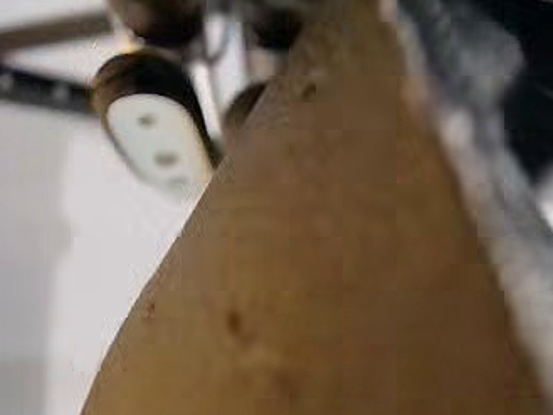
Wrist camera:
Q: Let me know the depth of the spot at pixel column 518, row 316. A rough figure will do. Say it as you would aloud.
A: Two inches
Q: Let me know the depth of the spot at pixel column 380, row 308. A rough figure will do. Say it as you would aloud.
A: Three inches
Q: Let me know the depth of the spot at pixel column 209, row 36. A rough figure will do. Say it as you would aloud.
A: Four inches
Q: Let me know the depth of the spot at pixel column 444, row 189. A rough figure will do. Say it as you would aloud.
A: Two inches
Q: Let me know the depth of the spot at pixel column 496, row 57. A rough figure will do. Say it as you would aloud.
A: Three inches
